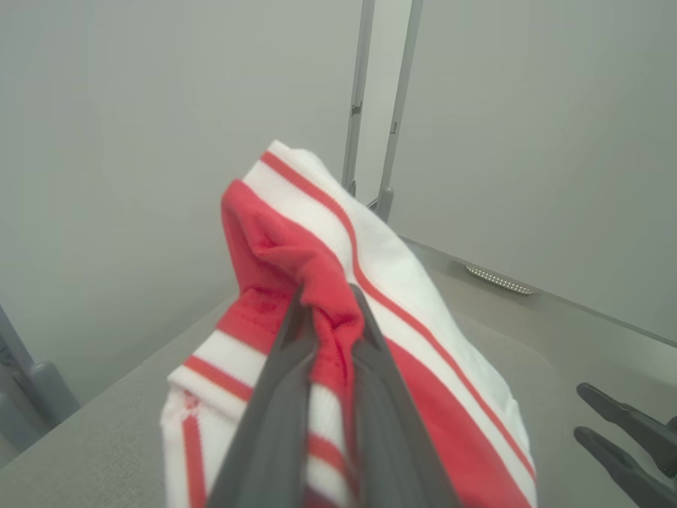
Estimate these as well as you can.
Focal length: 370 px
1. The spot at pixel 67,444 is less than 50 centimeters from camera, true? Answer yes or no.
Yes
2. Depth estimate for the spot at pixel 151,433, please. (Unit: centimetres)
36.3 centimeters
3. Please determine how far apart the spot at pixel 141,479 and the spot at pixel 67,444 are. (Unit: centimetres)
8.6 centimeters
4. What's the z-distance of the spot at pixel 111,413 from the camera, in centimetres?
37.3 centimeters
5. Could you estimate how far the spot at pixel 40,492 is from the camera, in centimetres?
30.0 centimeters
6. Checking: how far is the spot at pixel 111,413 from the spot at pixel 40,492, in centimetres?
8.7 centimeters
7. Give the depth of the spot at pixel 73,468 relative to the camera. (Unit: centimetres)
32.2 centimeters
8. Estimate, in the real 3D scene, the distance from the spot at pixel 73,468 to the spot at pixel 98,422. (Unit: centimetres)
4.9 centimeters
